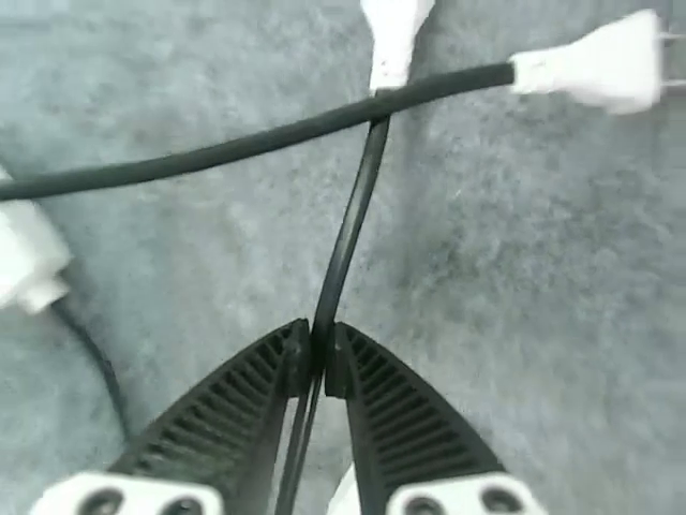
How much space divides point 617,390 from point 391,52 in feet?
0.405

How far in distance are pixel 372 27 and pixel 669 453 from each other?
0.527 ft

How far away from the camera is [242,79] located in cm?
15.1

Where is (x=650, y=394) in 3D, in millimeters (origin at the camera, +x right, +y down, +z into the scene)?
(97, 44, 151)

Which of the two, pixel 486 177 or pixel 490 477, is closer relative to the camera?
pixel 490 477

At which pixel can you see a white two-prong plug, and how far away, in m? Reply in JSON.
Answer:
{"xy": [600, 70], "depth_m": 0.125}

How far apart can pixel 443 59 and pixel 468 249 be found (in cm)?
5.7

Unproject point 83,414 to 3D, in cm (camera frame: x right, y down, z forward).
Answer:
(-9.2, 5.8, 17.7)

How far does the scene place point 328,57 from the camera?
14.6cm

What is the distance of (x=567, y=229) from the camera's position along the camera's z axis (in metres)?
0.146

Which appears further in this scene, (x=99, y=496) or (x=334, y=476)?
(x=334, y=476)

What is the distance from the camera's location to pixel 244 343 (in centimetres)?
16.6

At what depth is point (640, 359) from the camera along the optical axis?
0.492 feet

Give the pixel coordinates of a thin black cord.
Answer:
(348, 230)

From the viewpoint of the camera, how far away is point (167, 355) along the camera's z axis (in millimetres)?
170

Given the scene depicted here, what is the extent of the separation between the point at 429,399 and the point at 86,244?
0.129m

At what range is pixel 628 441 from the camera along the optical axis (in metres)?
0.155

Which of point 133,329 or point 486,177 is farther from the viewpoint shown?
point 133,329

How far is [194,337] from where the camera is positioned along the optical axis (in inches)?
6.60
